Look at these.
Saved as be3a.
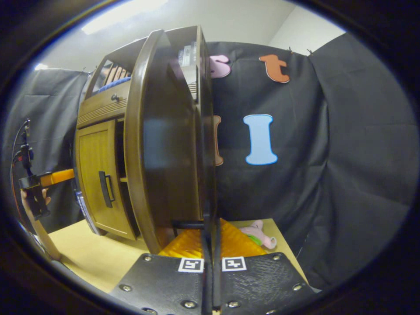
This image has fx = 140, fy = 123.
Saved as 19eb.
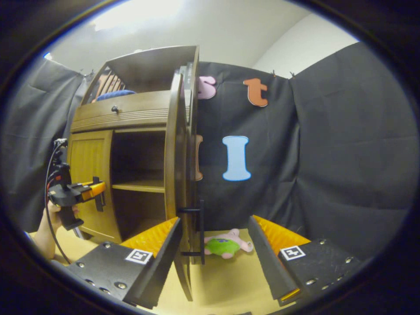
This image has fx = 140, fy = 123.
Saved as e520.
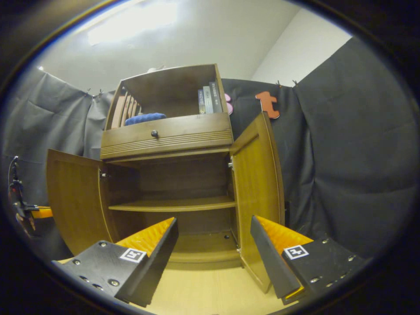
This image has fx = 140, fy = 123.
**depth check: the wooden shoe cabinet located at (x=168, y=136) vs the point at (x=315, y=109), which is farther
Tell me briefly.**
The point at (x=315, y=109).

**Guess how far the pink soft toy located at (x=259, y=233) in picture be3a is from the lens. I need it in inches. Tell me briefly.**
About 17.5in.

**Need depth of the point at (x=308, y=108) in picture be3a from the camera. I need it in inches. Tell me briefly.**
Approximately 26.6in.

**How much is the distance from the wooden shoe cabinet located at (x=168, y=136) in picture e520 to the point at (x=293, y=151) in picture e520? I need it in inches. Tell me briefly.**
35.0in or so.

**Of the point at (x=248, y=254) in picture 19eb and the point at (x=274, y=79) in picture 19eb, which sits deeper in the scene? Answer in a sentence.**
The more distant is the point at (x=274, y=79) in picture 19eb.

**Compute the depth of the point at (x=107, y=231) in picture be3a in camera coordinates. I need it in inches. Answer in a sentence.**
It's about 20.0in away.

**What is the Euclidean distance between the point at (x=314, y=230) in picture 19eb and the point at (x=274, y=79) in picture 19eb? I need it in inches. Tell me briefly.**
About 55.0in, straight-line.

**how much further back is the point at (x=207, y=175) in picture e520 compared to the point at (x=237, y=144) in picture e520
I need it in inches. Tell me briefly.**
Just about 17.0in.

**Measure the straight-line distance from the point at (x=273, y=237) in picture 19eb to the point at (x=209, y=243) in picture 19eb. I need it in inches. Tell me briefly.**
Approximately 21.3in.

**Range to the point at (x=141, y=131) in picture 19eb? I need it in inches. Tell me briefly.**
Around 17.2in.

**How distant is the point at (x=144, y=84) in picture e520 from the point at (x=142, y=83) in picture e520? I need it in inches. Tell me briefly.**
Straight line: 1.0in.

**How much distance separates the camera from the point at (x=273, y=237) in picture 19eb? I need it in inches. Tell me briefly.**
3.6in, roughly.

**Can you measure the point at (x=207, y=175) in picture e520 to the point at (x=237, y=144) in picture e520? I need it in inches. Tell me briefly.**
Best guess: 18.5in.

